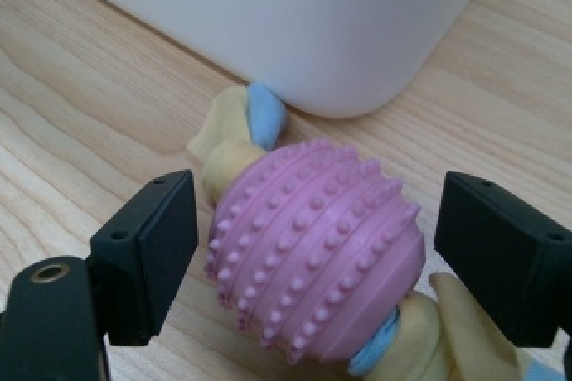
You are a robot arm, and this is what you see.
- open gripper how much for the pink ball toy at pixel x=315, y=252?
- That'd be about 4.1 cm.
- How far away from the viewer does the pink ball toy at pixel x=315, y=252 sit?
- Estimated at 6.7 cm.
